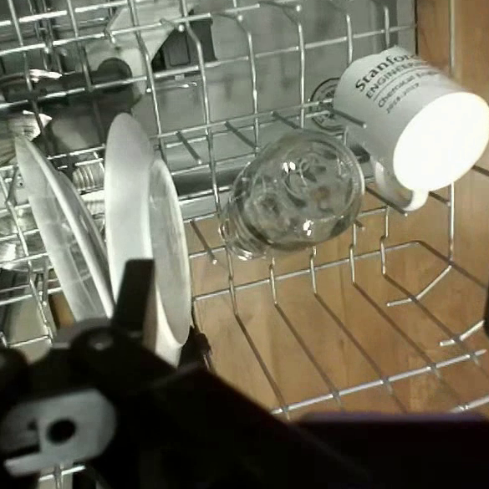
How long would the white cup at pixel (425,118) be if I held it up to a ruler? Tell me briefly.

My estimate is 0.118 m.

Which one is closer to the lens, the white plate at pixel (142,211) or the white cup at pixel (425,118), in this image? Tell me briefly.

The white plate, by the look of it.

